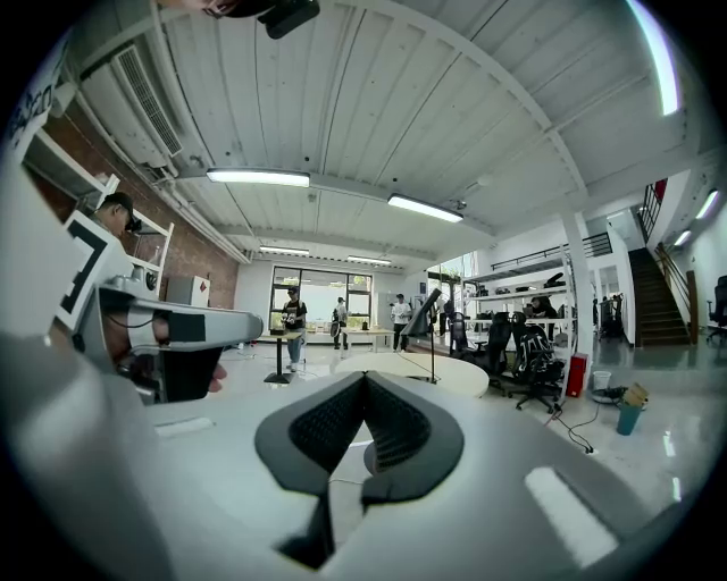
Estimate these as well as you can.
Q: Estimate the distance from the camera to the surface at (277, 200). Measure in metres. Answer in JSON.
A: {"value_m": 2.20}
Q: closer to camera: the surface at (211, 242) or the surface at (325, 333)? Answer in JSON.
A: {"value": "surface at (211, 242)"}
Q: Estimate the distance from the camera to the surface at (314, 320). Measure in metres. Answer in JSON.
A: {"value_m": 4.43}
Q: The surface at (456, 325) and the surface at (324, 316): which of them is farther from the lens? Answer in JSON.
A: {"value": "surface at (324, 316)"}
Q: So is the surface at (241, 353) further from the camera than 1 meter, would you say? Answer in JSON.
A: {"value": true}
